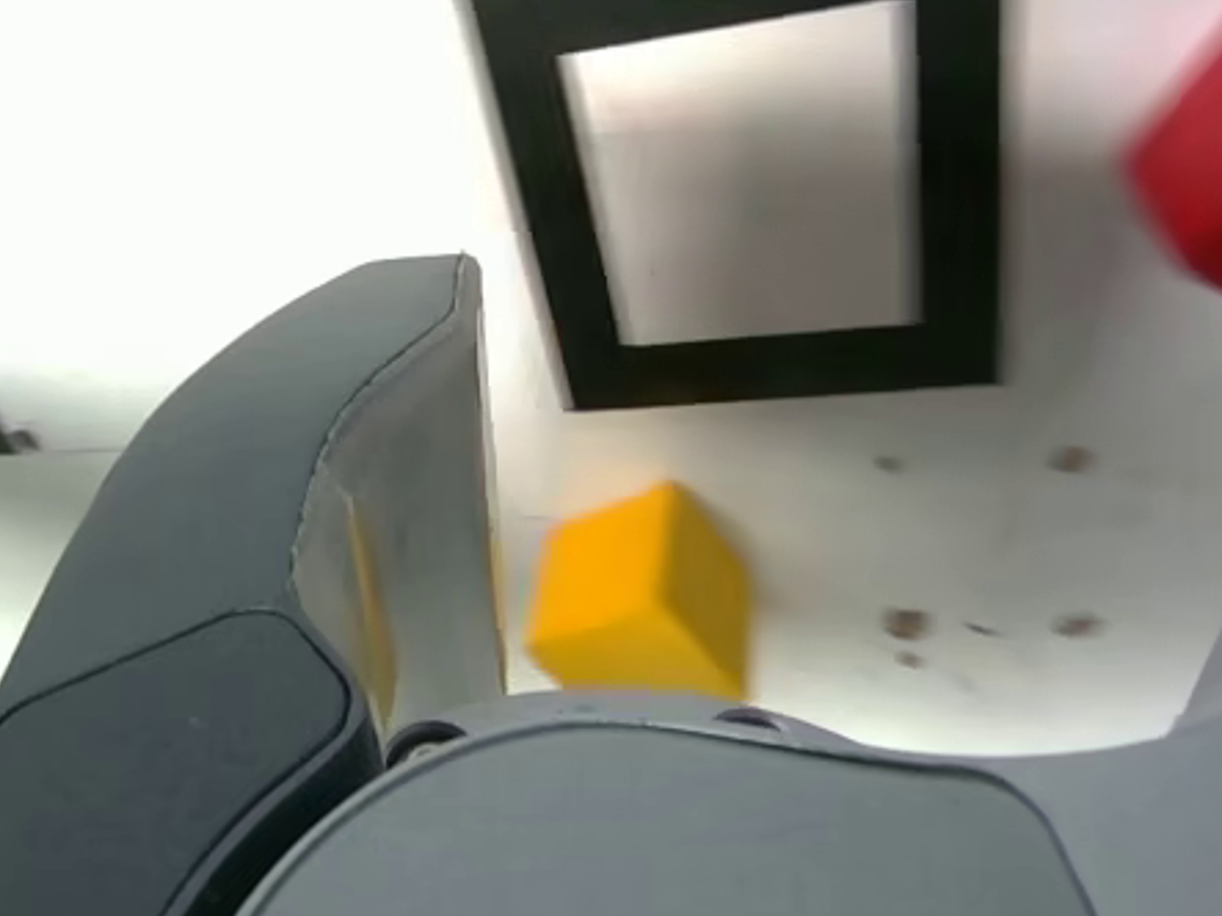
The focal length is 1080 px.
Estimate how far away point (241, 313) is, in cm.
26.9
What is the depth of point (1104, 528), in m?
0.249
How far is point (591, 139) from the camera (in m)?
0.220
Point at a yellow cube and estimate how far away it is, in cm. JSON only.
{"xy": [644, 591], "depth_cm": 24.4}
